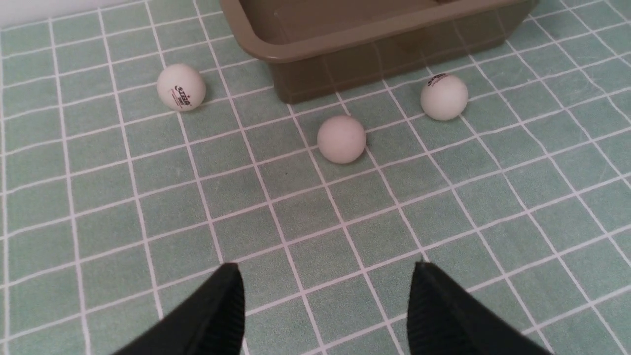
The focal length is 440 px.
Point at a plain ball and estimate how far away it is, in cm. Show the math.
Location: (340, 133)
Opposite edges: (317, 139), (366, 139)
Span in the image = 366 − 317 = 49 px
Physical span ≈ 3.9 cm
Depth = focal length × physical span / span in the image = 440 × 3.9 / 49 = 35.0 cm
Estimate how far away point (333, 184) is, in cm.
36.4
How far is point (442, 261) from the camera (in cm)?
33.2
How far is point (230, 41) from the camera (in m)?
0.449
